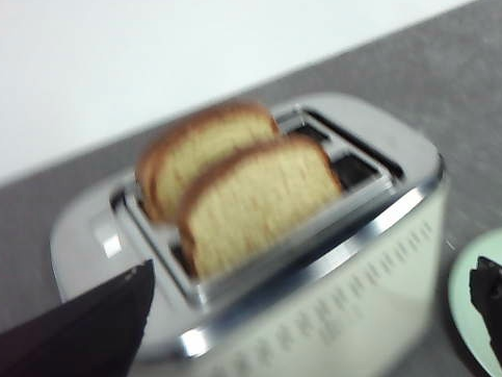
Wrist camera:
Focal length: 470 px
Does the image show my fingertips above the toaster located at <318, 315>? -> Yes.
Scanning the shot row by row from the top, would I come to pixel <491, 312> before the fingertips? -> No.
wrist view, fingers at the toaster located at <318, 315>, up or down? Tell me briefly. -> Looks like down.
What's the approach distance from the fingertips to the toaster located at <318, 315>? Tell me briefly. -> Roughly 12.2 cm.
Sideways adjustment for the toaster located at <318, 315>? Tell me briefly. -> About 0.2 cm right.
